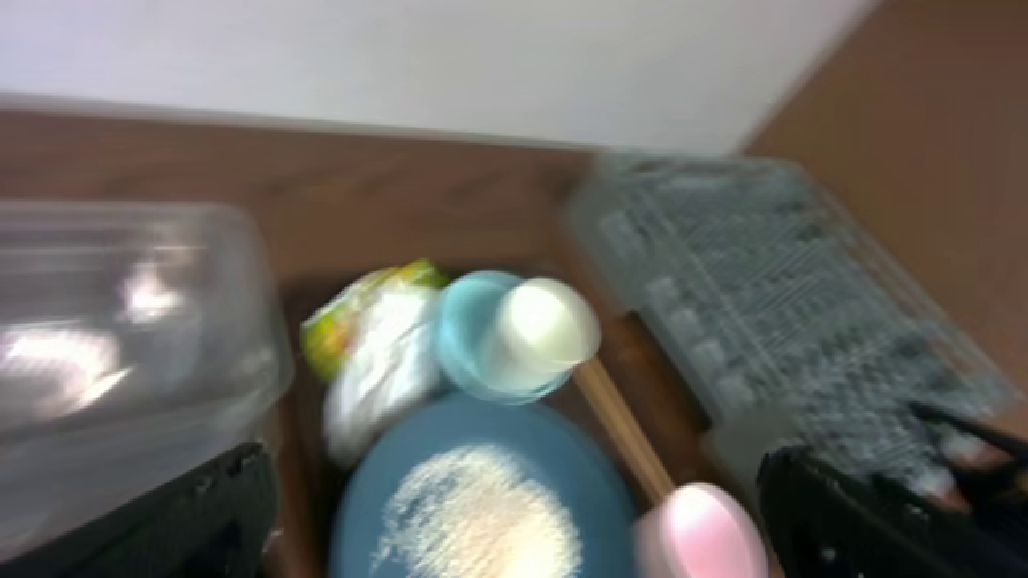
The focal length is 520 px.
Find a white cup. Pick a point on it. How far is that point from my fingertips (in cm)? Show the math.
Where the fingertips would meet: pixel (514, 475), depth ≈ 9.5 cm
White cup: pixel (543, 336), depth ≈ 41.3 cm
Ahead = object depth - fingertip depth = 41.3 - 9.5 = 31.8 cm
Right of the fingertips ≈ 2.0 cm
Down from the fingertips ≈ 0.2 cm
Straight-line distance = √(ahead² + right² + down²) = √(31.8² + 2.0² + 0.2²) = 31.9 cm
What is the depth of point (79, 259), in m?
0.273
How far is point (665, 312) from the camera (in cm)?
53.9
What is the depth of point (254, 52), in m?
0.472
